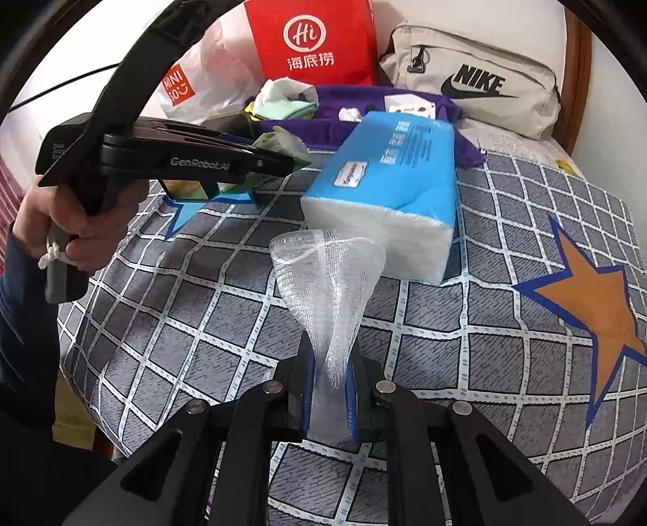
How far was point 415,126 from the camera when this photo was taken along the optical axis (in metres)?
0.170

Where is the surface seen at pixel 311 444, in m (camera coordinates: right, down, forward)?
(-0.009, 0.085, 0.104)

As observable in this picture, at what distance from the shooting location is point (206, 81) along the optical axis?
1.128ft

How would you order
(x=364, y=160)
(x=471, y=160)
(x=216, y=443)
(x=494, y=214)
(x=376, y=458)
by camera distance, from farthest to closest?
(x=471, y=160) > (x=494, y=214) > (x=364, y=160) > (x=376, y=458) > (x=216, y=443)

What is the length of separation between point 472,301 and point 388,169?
3.76 inches

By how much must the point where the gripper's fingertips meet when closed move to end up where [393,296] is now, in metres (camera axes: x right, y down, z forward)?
(0.039, -0.023, 0.023)

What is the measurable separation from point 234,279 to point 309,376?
0.378 feet

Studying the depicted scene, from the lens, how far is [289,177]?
0.816ft

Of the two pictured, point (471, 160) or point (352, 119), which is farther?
point (352, 119)

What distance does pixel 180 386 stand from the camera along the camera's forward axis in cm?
13.5

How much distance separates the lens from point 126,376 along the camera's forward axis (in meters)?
0.138

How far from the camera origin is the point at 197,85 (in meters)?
0.344

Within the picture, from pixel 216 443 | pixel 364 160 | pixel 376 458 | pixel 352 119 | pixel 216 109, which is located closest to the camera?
pixel 216 443

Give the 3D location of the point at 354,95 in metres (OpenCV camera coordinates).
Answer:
(0.046, -0.327, 0.367)

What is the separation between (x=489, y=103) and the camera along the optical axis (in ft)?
0.921

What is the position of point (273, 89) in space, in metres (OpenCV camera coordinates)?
(-0.081, -0.273, 0.285)

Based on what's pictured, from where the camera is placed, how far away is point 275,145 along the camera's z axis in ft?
0.565

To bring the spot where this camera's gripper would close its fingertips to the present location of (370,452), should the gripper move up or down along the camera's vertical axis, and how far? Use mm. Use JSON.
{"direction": "down", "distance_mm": 48}

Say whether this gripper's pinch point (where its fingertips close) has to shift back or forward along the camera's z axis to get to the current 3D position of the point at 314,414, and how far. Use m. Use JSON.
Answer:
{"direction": "back", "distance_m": 0.020}

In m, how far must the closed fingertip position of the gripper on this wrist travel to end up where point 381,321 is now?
0.035

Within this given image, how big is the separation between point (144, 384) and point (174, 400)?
3.4cm

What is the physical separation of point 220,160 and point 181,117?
53.3cm

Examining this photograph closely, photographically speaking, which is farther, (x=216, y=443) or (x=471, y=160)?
(x=471, y=160)

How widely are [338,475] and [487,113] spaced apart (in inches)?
19.95

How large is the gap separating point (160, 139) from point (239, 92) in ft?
1.548

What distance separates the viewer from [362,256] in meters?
0.120

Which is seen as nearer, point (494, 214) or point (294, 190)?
point (494, 214)
